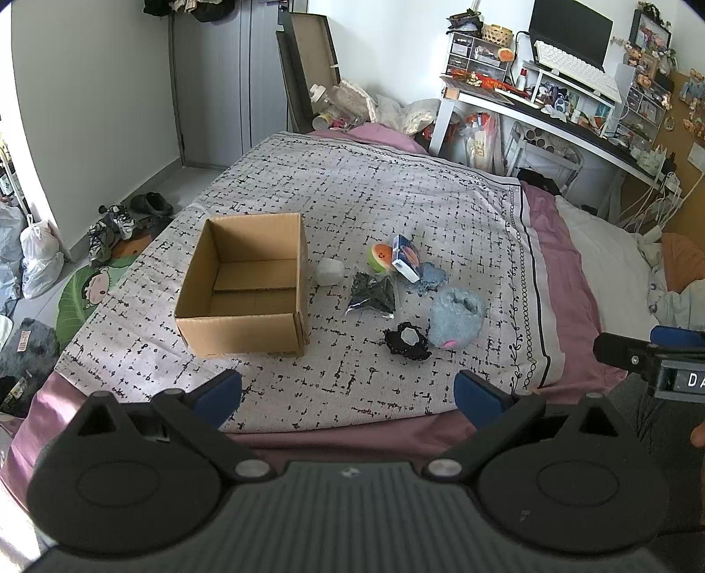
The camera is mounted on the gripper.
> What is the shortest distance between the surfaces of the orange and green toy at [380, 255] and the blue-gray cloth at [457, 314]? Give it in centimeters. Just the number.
10.4
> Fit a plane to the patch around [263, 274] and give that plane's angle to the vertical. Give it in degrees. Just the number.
87
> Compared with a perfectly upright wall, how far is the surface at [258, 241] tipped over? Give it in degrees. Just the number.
4
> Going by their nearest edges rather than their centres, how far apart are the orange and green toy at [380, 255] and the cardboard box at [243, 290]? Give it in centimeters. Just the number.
10.3
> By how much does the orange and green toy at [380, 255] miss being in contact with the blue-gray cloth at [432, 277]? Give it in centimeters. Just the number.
3.9
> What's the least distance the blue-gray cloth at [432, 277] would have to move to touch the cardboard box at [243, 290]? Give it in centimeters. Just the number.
16.6
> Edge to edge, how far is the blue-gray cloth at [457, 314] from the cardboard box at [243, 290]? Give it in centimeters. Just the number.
15.7
